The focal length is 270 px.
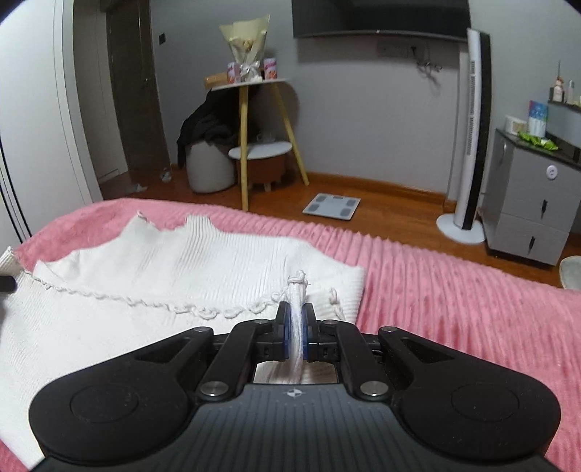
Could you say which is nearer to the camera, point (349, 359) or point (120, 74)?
point (349, 359)

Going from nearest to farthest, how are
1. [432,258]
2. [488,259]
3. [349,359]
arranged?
[349,359], [432,258], [488,259]

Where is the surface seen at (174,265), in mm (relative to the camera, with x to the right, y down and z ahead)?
(-130, 21, 274)

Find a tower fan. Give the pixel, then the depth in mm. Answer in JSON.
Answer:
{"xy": [472, 127], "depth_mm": 906}

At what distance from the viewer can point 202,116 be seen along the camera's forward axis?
149.2 cm

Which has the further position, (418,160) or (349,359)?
(418,160)

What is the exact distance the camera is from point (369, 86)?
1.27 metres

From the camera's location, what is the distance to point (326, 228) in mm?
331

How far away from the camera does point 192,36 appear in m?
1.48

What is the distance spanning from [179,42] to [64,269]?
2.16 metres

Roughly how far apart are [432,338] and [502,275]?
0.15 m

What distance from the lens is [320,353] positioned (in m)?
0.09

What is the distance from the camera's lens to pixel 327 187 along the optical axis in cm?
166.7

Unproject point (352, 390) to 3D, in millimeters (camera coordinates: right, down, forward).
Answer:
(14, 34, 57)

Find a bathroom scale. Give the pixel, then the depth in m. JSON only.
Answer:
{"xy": [331, 206], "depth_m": 1.447}

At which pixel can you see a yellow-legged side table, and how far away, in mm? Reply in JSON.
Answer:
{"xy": [244, 133], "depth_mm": 1327}

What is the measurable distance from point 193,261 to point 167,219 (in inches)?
5.80

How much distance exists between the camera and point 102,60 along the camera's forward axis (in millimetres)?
1916

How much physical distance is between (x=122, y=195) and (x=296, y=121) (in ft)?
5.29

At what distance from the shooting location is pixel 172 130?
2.08 m
